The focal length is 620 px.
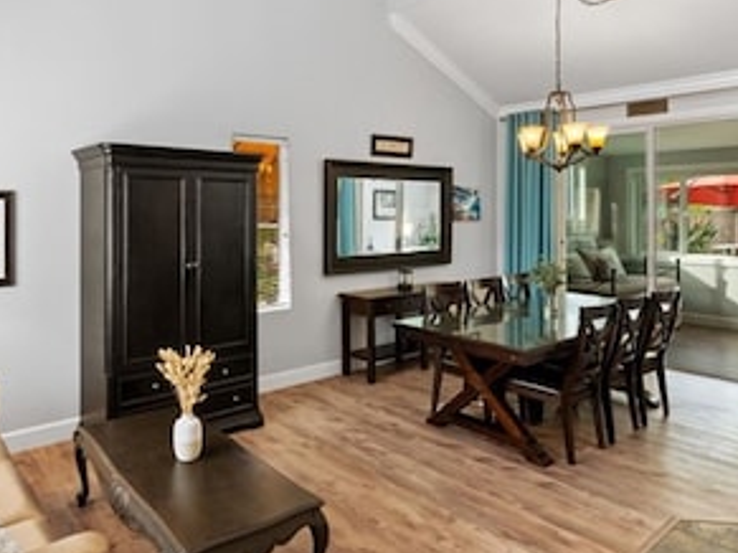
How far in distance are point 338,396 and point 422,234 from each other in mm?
2037

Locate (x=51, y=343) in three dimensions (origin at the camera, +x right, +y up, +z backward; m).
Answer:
(-2.07, -0.42, -3.81)

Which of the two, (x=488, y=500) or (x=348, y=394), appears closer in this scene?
(x=488, y=500)

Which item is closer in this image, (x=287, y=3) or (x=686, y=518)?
(x=686, y=518)

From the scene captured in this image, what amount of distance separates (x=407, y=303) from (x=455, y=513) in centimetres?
269

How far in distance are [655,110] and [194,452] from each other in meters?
5.28

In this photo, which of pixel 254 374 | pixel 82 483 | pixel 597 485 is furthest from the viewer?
pixel 254 374

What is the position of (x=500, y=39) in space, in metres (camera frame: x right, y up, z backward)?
(1.18, 2.23, -5.71)

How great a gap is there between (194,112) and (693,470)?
12.8 ft

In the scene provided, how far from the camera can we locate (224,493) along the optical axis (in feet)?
7.70

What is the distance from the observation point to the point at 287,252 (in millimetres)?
5173

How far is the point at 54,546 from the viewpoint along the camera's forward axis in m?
1.54

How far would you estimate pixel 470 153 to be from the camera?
22.0ft

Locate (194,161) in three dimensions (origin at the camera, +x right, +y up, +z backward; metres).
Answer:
(-1.16, 0.77, -3.86)

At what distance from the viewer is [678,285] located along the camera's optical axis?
624cm

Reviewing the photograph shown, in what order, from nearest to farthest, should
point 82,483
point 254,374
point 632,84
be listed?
point 82,483
point 254,374
point 632,84

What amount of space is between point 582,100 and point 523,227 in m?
1.42

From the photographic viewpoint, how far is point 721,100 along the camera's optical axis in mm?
5638

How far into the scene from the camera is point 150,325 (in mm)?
3788

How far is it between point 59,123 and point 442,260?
13.1 ft

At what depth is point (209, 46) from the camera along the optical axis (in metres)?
4.40

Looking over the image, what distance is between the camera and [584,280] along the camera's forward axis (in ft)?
22.4

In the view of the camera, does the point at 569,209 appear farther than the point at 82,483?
Yes
